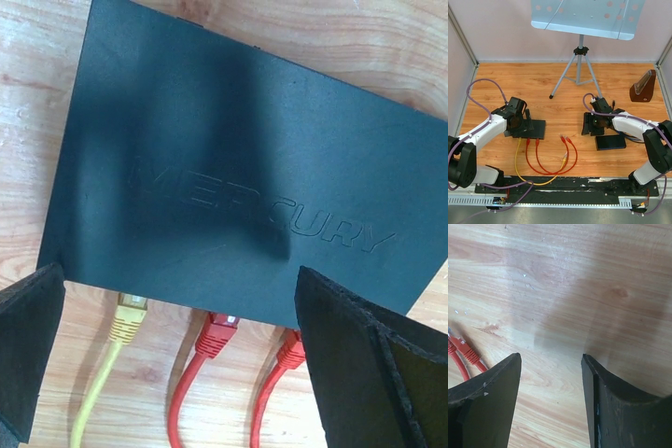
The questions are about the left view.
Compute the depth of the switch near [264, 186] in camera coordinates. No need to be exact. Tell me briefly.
In camera coordinates, the switch near [264, 186] has a depth of 0.14 m.
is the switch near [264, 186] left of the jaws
No.
